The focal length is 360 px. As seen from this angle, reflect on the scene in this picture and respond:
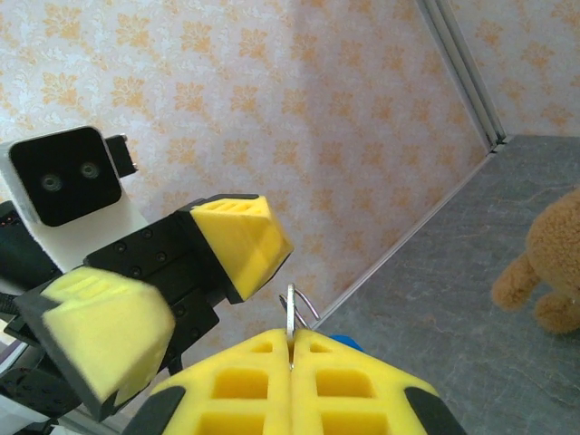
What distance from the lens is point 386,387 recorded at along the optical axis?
0.211 ft

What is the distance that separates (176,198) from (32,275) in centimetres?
41.8

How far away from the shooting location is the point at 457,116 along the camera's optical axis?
2.547ft

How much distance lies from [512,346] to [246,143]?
50.8 cm

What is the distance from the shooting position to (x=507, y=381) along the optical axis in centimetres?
41.9

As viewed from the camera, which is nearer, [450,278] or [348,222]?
[450,278]

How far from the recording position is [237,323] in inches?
28.79

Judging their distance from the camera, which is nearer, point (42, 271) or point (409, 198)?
point (42, 271)

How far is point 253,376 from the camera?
2.84 inches

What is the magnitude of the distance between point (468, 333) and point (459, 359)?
0.130 ft

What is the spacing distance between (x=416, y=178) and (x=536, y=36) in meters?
0.322

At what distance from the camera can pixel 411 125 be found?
0.747 meters

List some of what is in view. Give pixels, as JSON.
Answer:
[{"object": "keyring", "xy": [293, 311]}]

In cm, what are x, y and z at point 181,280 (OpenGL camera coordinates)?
(-6.3, -3.7, -19.9)

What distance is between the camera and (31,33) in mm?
504

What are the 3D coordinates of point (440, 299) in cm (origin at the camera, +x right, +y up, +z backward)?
(23.5, -13.5, -56.2)

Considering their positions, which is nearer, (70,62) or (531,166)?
(70,62)

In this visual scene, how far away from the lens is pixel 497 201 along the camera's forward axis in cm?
64.0
